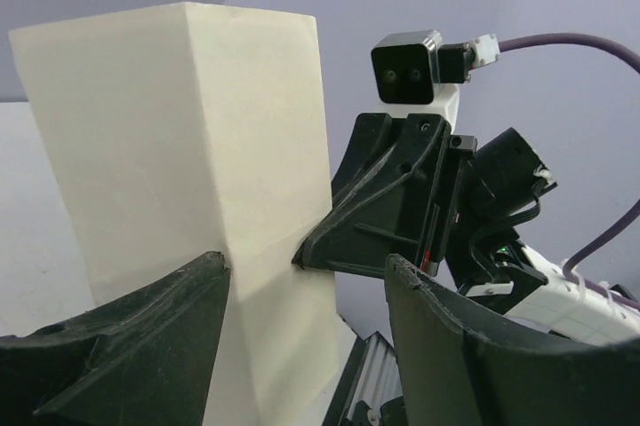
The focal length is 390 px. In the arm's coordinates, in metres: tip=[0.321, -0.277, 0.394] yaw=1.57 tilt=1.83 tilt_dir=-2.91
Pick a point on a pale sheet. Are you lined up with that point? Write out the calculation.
Pale sheet: pixel (173, 89)
Where the gripper would land if it went straight down: (261, 299)
Gap right in the image ≈ -0.073 m
Gap up in the image ≈ 0.010 m
Image right, in the arm's axes = (cos(yaw), sin(yaw)) = (cos(1.57), sin(1.57)) = (0.001, 1.000)
Image up, in the arm's axes = (-sin(yaw), cos(yaw)) = (-1.000, 0.001)
Move = gap right * image right + gap up * image up = -0.073 * (0.001, 1.000) + 0.010 * (-1.000, 0.001) = (-0.010, -0.073) m
Target = tip + move = (0.321, -0.277) + (-0.010, -0.073) = (0.311, -0.350) m
Distance to move = sqrt((-0.010)^2 + (-0.073)^2) = 0.074 m
Lined up (within 0.02 m)? 0.074 >= 0.02, so no
